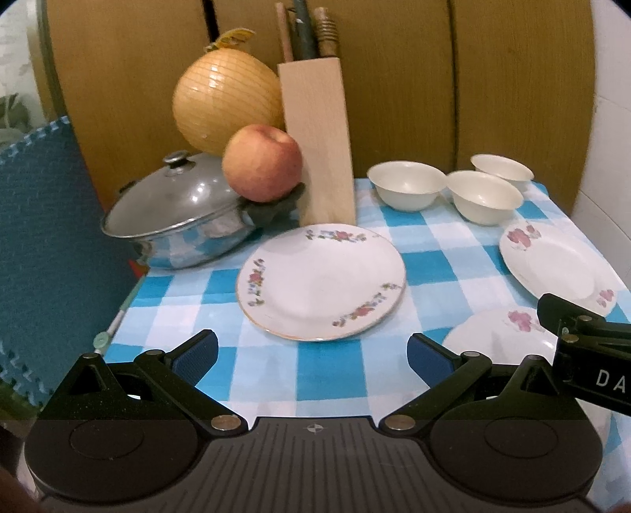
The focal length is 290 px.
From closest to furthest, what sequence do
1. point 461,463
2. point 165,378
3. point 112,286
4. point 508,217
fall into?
point 461,463 → point 165,378 → point 508,217 → point 112,286

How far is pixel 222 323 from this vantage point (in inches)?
11.20

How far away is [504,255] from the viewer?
0.291 meters

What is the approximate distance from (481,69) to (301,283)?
1.535 ft

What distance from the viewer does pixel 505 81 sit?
37.0 centimetres

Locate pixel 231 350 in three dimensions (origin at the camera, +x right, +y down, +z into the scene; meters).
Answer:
(-0.080, 0.075, 0.258)

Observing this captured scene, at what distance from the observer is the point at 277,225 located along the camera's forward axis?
16.10 inches

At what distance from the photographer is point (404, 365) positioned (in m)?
0.228

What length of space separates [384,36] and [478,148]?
0.265 metres

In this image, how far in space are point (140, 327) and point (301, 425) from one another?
0.303m

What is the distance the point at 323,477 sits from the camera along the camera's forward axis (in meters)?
0.045

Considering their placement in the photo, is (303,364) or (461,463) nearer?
(461,463)

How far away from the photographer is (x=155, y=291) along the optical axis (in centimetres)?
33.2

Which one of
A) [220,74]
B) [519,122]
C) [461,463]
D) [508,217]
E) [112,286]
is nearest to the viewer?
[461,463]

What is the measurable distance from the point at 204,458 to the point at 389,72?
1.681 feet

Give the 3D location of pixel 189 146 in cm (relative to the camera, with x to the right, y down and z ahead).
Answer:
(-23.4, -22.2, 47.1)

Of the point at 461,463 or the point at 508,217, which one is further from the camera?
the point at 508,217

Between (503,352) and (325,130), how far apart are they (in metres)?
0.302

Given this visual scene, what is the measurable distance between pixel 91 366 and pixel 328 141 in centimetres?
32.6

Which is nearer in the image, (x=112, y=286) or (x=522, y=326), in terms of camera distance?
(x=522, y=326)

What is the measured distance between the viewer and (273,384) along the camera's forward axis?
228mm

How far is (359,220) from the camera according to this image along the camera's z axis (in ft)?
1.312

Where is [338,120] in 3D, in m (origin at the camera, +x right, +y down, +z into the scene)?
(0.024, -0.174, 0.318)
